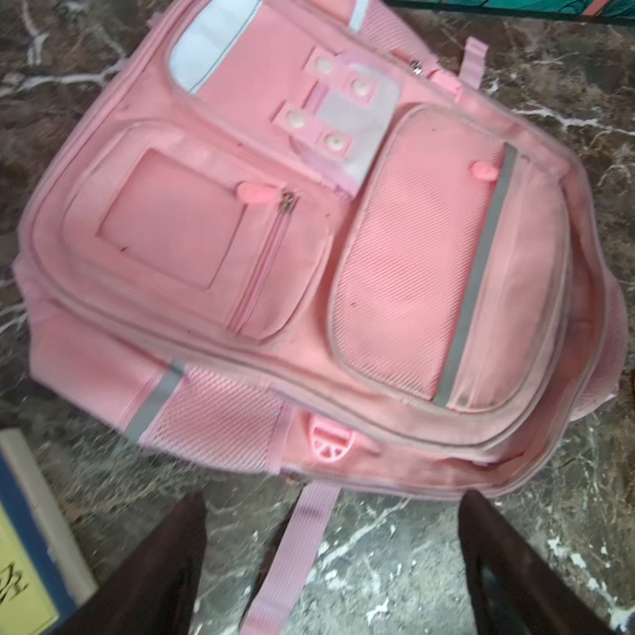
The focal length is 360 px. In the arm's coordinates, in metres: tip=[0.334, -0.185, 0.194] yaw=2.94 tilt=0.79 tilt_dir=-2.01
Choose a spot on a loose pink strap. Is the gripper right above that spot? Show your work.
Loose pink strap: at (298, 549)
Spot straight below the gripper: (273, 459)
Offset right in the image: about 0.022 m
Offset up in the image: about -0.057 m
Image right, in the arm's axes = (cos(yaw), sin(yaw)) = (cos(2.94), sin(2.94)) = (-0.980, 0.200)
Image up, in the arm's axes = (-sin(yaw), cos(yaw)) = (-0.200, -0.980)
Move = offset right * image right + offset up * image up = 0.022 * (-0.980, 0.200) + (-0.057) * (-0.200, -0.980) = (-0.010, 0.060) m
Goal = tip + move = (0.334, -0.185) + (-0.010, 0.060) = (0.324, -0.125) m
Length of the move = sqrt((-0.010)^2 + 0.060^2) = 0.061 m
Lined up (within 0.02 m)? 0.061 >= 0.02, so no
